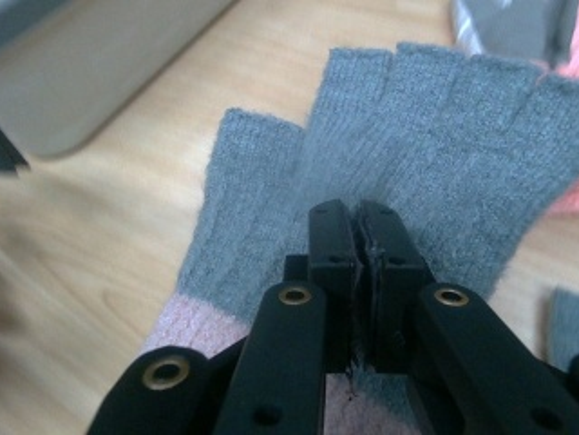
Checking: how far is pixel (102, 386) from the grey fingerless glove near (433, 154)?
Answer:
17.1 cm.
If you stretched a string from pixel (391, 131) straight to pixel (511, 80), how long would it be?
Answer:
4.6 cm.
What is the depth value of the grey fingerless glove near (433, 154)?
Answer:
14.6 cm.
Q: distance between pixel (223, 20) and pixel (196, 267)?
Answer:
22.9 cm.
